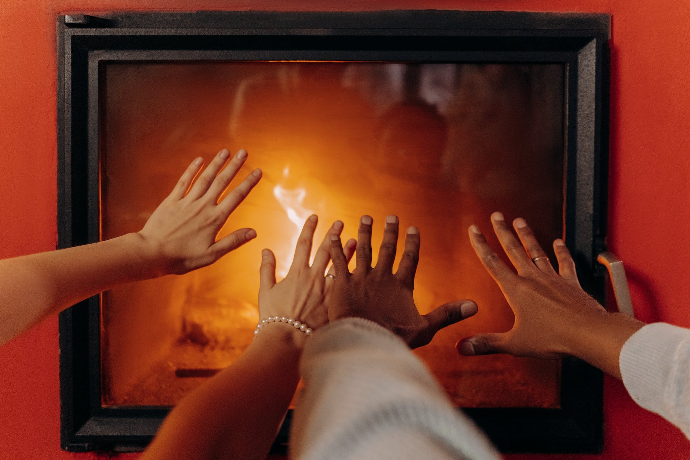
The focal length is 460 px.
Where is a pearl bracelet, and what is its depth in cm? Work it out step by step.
Position in the image: (285, 320)
Edges: (258, 322), (310, 327)
Size in the image = sqrt((310 - 258)**2 + (327 - 322)**2) = 52 px
Actual size ~ 6.6 cm
Depth = focal length * actual size / size in the image = 460 * 6.6 / 52 = 58.4 cm
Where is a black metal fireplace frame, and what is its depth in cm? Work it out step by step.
Position in the image: (334, 43)
Edges: (61, 184), (603, 155)
Size in the image = sqrt((603 - 61)**2 + (184 - 155)**2) = 543 px
Actual size ~ 71.9 cm
Depth = focal length * actual size / size in the image = 460 * 71.9 / 543 = 60.9 cm
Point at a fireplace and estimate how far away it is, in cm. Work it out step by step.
Position in the image: (331, 164)
Edges: (62, 210), (600, 164)
Size in the image = sqrt((600 - 62)**2 + (210 - 164)**2) = 540 px
Actual size ~ 74.5 cm
Depth = focal length * actual size / size in the image = 460 * 74.5 / 540 = 63.5 cm
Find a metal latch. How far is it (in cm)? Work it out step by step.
Position in the image: (617, 282)
Edges: (606, 252), (631, 317)
Size in the image = sqrt((631 - 606)**2 + (317 - 252)**2) = 70 px
Actual size ~ 8.7 cm
Depth = focal length * actual size / size in the image = 460 * 8.7 / 70 = 57.2 cm
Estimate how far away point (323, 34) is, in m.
0.584
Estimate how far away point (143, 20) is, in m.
0.597
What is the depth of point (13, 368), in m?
0.629
